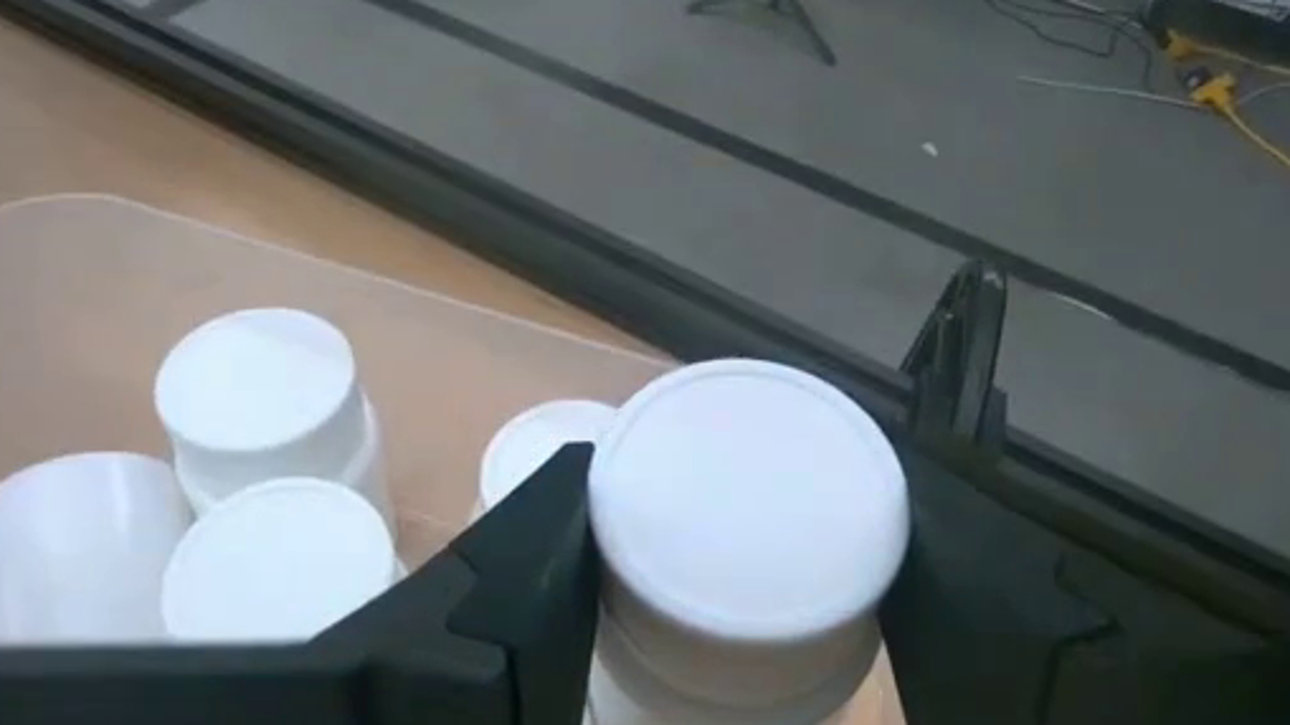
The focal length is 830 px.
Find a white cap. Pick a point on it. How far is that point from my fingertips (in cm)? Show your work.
Where the fingertips would meet: at (731, 501), depth ≈ 10.9 cm
White cap: at (282, 561), depth ≈ 13.9 cm
Forward = object depth - fingertip depth = 13.9 - 10.9 = 3.0 cm
Right of the fingertips ≈ -7.3 cm
Down from the fingertips ≈ 1.5 cm
Total distance = sqrt(forward^2 + right^2 + down^2) = sqrt(3.0^2 + (-7.3)^2 + 1.5^2) = 8.0 cm
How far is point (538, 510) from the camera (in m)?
0.083
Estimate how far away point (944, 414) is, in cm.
24.3
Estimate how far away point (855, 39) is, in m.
2.151
